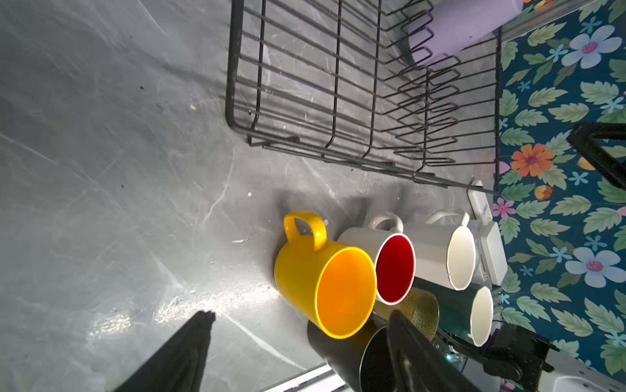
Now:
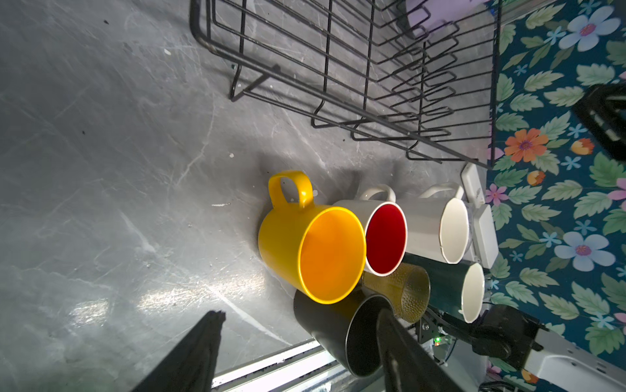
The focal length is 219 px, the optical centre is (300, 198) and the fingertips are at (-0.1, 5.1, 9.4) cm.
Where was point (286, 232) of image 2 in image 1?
[302, 270]
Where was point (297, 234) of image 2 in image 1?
[313, 273]
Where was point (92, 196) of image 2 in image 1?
[129, 243]
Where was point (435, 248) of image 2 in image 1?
[442, 276]
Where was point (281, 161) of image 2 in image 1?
[294, 195]
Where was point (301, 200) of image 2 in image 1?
[316, 240]
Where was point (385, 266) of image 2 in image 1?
[395, 295]
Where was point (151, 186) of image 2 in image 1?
[179, 229]
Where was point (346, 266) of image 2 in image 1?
[358, 302]
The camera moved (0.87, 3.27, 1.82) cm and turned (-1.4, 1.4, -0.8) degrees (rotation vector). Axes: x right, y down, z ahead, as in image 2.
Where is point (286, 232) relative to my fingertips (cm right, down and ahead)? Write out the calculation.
Match in image 1: (302, 270)
Lens distortion: small, but non-square pixels can throw off triangulation
Estimated depth ≈ 19.9 cm
Right of the camera ≈ -1.3 cm
Down from the camera ≈ 2.9 cm
Offset = (right, down, depth) - fingertips = (-1.3, 2.9, 19.9) - (-0.1, 5.1, 9.4) = (-1.2, -2.2, 10.5) cm
Between the fingers? no
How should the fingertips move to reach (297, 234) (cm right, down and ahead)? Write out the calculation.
Match in image 1: (313, 273)
Lens distortion: small
Without the rotation = (313, 273) rotated by (1.4, -1.4, 0.8) degrees = (307, 267)
Shift in y = 267 - 234 = 33 px
Pixels from centre = 267 - 198 = 69 px
Depth = (focal length * move down - pixels from centre * move ahead) / shift = (219 * 3.27 - 69 * 1.82) / 33 = (716.13 - 125.58) / 33 = 590.55 / 33 = 17.9 cm
Right of the camera ≈ -0.3 cm
Down from the camera ≈ 2.7 cm
Offset = (right, down, depth) - fingertips = (-0.3, 2.7, 17.9) - (-0.1, 5.1, 9.4) = (-0.2, -2.4, 8.5) cm
Between the fingers? no
